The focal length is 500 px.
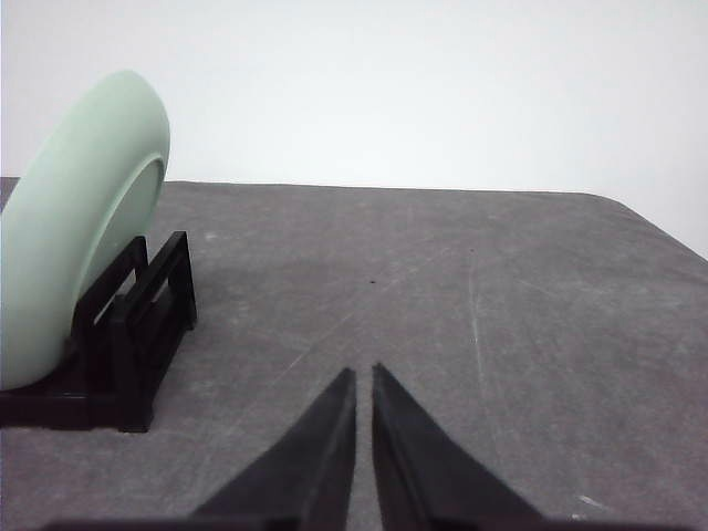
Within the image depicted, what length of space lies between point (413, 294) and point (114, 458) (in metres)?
0.268

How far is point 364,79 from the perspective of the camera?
0.684m

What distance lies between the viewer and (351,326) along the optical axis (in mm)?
404

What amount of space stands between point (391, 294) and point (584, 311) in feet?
0.563

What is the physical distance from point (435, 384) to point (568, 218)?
0.411 m

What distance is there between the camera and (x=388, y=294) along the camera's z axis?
45.4 cm

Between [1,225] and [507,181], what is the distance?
662 millimetres

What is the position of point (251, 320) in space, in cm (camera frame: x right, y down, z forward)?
(-9.1, 4.5, 40.5)

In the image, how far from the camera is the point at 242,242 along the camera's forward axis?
1.766ft

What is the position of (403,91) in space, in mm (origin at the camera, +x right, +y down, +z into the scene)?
(55, -239, 692)

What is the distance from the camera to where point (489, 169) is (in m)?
0.742

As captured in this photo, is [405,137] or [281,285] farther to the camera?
[405,137]

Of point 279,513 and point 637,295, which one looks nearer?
point 279,513

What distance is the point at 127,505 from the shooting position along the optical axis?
0.821ft

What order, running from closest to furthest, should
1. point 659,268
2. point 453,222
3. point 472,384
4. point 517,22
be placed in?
point 472,384 → point 659,268 → point 453,222 → point 517,22

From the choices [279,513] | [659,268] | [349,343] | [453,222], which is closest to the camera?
[279,513]

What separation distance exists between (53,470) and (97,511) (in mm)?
42

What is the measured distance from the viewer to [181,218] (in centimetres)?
59.0

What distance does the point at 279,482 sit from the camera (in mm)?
75

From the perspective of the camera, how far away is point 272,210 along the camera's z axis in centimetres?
62.8

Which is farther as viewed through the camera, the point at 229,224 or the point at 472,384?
the point at 229,224

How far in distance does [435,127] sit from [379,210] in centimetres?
16.3

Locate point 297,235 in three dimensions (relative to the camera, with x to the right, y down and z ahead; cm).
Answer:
(-7.5, -3.3, 56.4)
